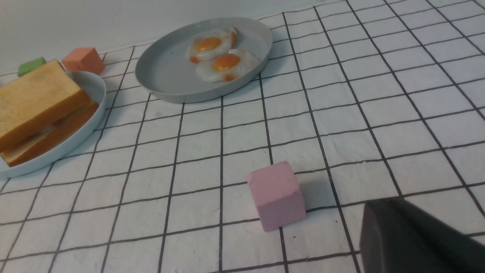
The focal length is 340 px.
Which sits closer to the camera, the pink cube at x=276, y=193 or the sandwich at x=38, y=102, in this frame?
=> Of the pink cube at x=276, y=193 and the sandwich at x=38, y=102, nearest the camera position is the pink cube.
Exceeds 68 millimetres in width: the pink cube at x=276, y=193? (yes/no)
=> no
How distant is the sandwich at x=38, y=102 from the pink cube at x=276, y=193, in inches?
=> From the pink cube at x=276, y=193 to the sandwich at x=38, y=102 it is 12.2 inches.
